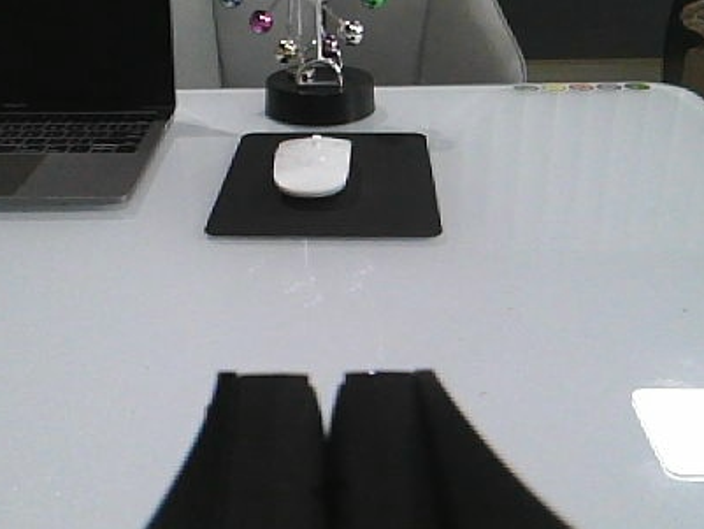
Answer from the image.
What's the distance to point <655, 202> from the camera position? 0.627 metres
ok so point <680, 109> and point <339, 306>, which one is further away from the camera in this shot point <680, 109>
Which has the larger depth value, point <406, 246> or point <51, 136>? point <51, 136>
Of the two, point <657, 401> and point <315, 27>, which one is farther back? point <315, 27>
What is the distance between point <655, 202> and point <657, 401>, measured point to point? 0.238 metres
